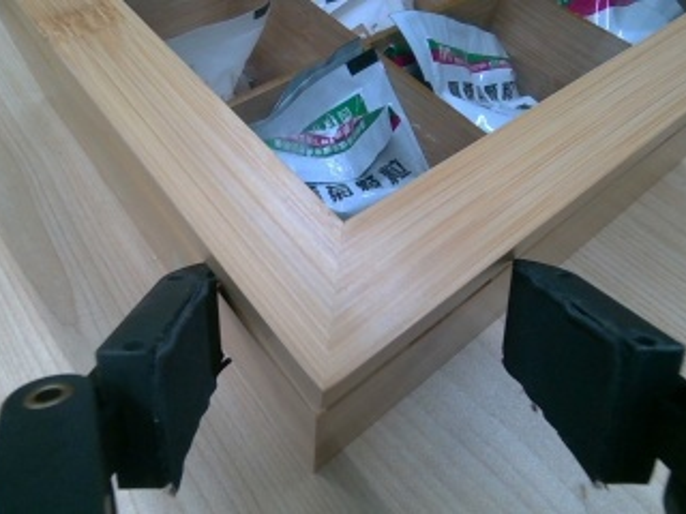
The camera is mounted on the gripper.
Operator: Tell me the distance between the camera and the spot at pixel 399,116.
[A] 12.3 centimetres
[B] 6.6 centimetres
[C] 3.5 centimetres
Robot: [A] 12.3 centimetres
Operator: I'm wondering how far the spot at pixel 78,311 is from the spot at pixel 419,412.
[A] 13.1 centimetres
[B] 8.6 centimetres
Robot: [A] 13.1 centimetres
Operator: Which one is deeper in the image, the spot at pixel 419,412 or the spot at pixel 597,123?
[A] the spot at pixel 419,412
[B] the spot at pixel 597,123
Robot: [A] the spot at pixel 419,412
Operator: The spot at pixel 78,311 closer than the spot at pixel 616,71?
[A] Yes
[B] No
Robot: [B] No
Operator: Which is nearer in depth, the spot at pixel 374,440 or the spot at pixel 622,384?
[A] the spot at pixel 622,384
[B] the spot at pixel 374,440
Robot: [A] the spot at pixel 622,384
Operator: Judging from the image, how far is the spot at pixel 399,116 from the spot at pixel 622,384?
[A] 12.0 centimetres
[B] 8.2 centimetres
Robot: [B] 8.2 centimetres
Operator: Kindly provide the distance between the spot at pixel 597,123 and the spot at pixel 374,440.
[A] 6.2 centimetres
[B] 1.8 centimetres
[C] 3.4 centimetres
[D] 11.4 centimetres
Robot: [D] 11.4 centimetres
